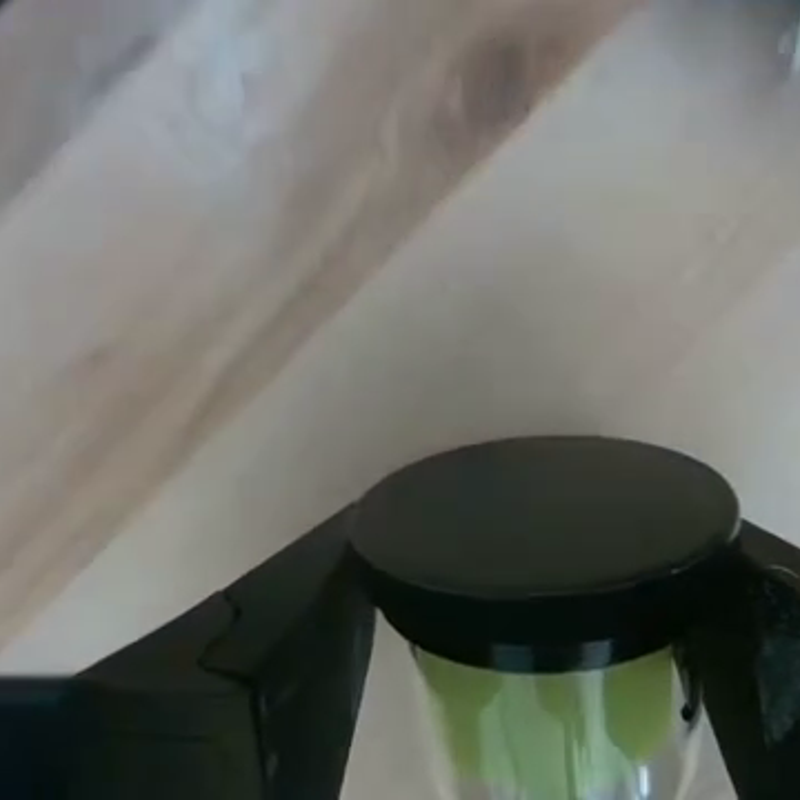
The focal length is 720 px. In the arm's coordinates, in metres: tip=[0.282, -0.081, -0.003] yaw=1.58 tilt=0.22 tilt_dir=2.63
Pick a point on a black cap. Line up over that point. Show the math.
Black cap: at (534, 541)
Spot straight below the gripper: (528, 532)
Gap right in the image ≈ -0.005 m
Gap up in the image ≈ 0.007 m
Image right, in the arm's axes = (cos(yaw), sin(yaw)) = (cos(1.58), sin(1.58)) = (-0.009, 1.000)
Image up, in the arm's axes = (-sin(yaw), cos(yaw)) = (-1.000, -0.009)
Move = gap right × image right + gap up × image up = -0.005 × (-0.009, 1.000) + 0.007 × (-1.000, -0.009) = (-0.007, -0.005) m
New position = tip + move = (0.282, -0.081) + (-0.007, -0.005) = (0.275, -0.086) m
Length of the move = √((-0.007)² + (-0.005)²) = 0.009 m
Lined up before the move (within 0.02 m)? 0.009 < 0.02, so yes
